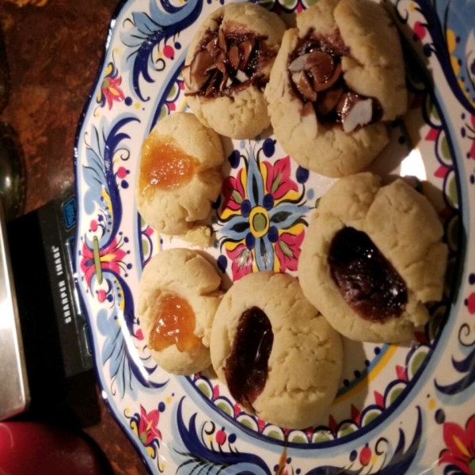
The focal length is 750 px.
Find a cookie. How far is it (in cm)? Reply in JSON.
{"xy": [373, 259], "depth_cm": 25.6}
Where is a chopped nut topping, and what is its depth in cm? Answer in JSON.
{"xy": [328, 83], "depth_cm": 26.3}
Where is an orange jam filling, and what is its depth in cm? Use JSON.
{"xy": [173, 324], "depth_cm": 31.4}
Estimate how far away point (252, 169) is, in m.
0.311
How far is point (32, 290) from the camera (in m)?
0.400
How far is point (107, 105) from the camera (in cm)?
36.6
